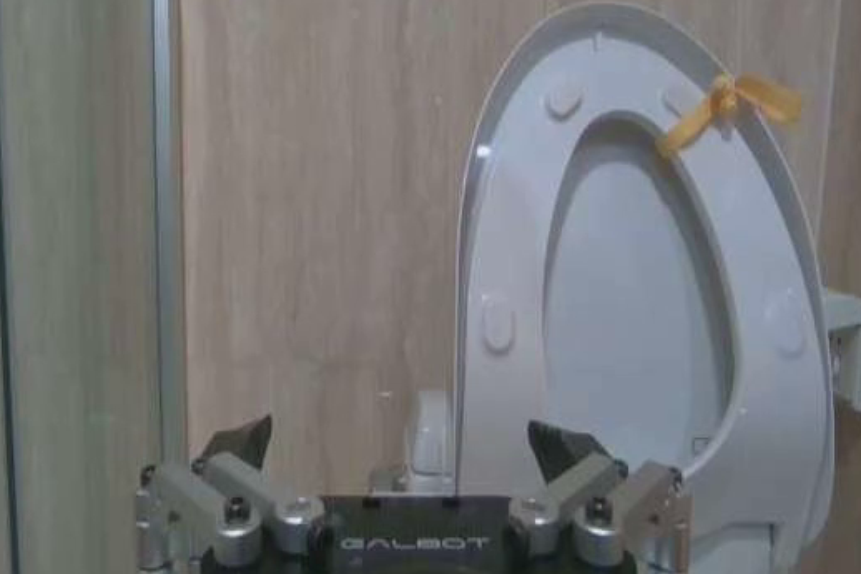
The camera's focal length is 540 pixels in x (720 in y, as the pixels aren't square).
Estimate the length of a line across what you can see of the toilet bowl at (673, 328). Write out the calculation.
Real size ≈ 35.9 cm
Opposite edges: (457, 328), (823, 328)
Apparent size = 823 − 457 = 366 px
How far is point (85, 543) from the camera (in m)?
0.747
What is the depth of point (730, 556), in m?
0.558
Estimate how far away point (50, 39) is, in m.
0.801
